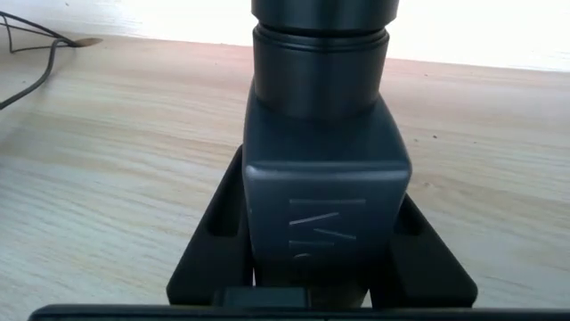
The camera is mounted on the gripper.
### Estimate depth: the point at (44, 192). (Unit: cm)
18.6 centimeters

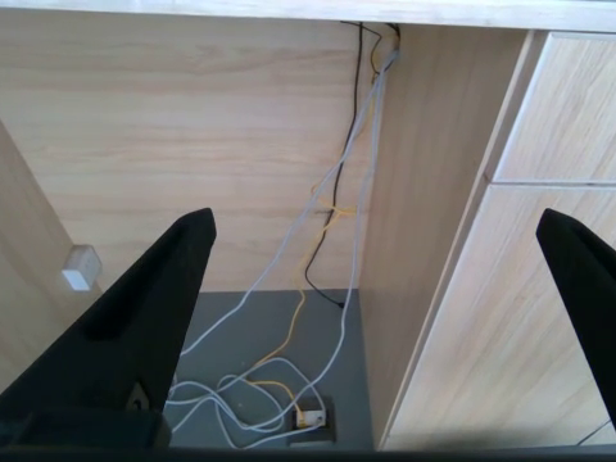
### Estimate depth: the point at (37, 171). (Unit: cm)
91.5 centimeters

